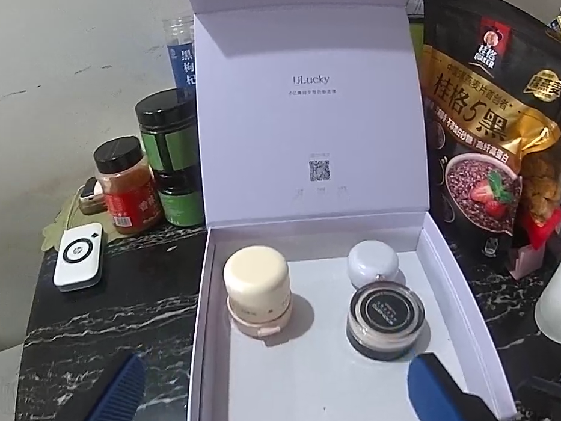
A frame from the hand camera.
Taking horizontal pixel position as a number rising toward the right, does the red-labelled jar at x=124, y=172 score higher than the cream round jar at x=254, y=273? no
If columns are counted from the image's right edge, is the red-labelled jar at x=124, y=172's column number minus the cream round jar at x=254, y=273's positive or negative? positive
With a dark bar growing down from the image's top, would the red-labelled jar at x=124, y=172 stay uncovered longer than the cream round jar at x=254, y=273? no
